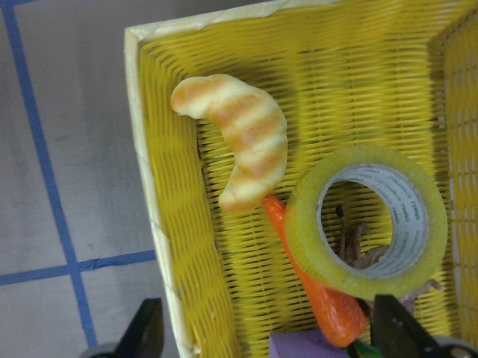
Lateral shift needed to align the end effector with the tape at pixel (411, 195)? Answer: right: 4.5 inches
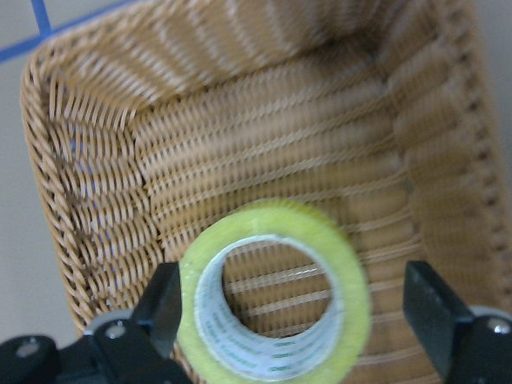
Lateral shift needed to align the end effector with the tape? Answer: left: 1.3 inches
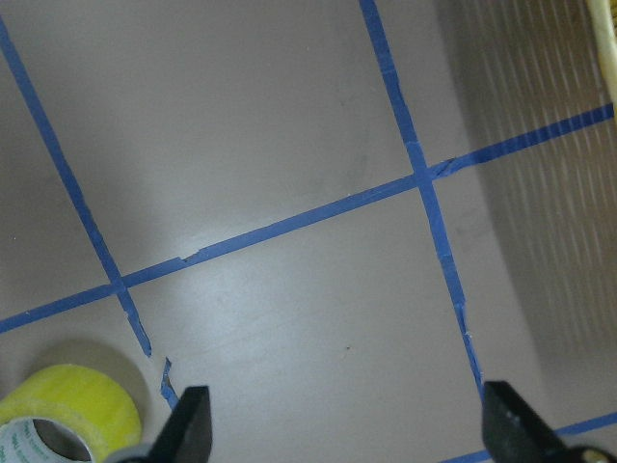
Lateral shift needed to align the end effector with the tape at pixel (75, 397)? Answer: left: 7.3 inches
